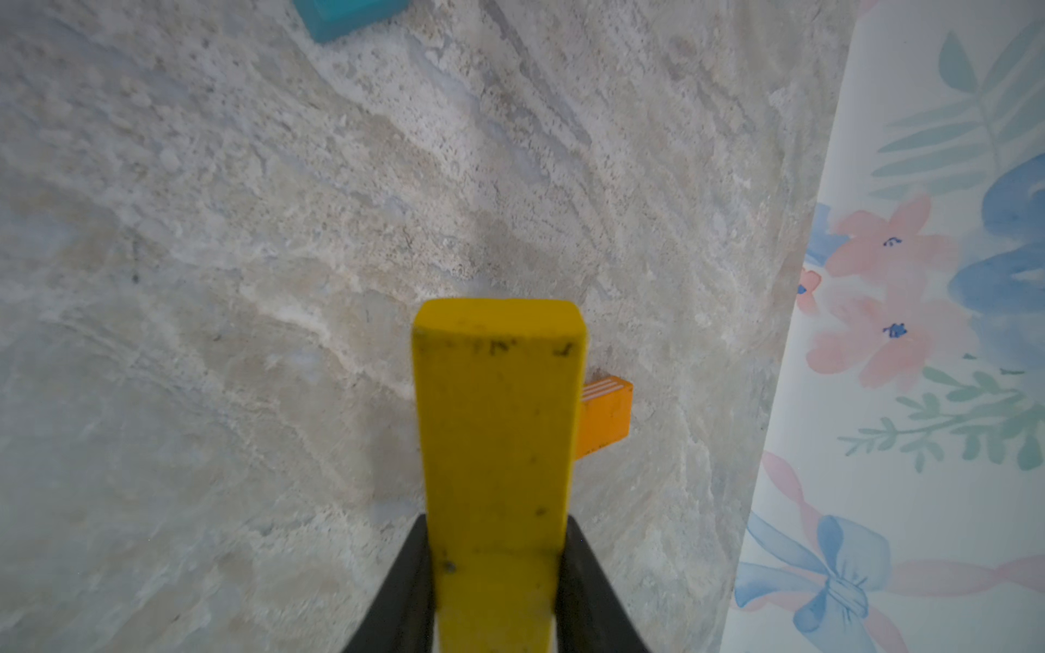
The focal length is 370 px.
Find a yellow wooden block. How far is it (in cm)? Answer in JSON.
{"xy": [498, 352], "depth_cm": 6.0}
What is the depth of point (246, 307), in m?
0.103
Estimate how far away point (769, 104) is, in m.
0.229
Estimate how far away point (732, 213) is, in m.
0.232
